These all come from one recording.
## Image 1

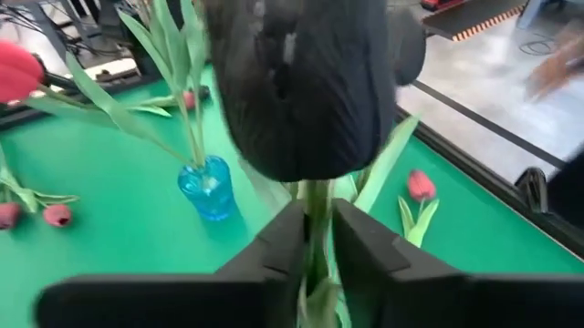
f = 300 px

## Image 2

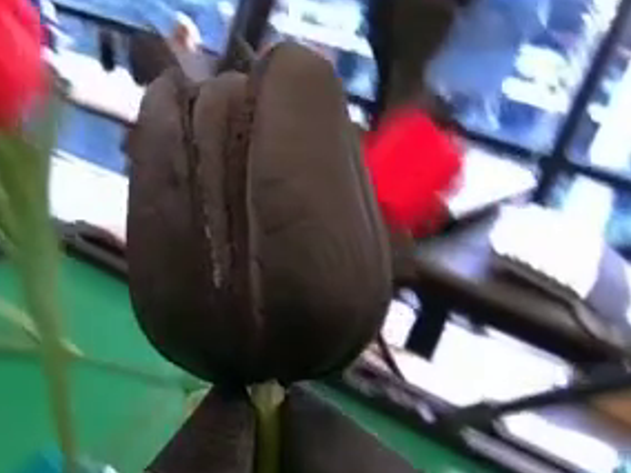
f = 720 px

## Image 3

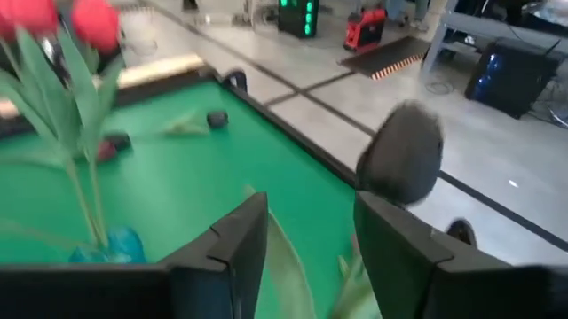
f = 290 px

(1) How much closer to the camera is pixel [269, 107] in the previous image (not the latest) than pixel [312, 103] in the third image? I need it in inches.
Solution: 85.9in
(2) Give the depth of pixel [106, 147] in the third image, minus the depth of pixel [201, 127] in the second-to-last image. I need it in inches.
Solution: 16.6in
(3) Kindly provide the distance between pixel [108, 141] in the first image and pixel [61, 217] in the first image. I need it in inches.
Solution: Around 7.9in
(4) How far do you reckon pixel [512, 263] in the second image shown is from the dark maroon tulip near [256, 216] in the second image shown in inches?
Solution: Around 42.5in
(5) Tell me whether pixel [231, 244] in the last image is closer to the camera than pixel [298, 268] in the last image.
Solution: Yes
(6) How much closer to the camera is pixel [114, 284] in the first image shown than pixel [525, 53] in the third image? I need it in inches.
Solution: 75.9in
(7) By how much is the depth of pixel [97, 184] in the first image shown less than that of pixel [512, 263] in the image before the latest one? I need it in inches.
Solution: 24.7in
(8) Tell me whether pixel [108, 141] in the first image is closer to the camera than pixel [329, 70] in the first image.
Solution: No
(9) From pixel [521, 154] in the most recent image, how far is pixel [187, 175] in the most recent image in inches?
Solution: Around 86.8in
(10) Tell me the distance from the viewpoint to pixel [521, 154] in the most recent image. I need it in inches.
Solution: Around 73.6in
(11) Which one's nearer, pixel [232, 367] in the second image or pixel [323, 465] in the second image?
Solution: Pixel [323, 465] in the second image
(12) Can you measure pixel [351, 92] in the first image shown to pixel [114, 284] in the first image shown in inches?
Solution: Around 2.2in
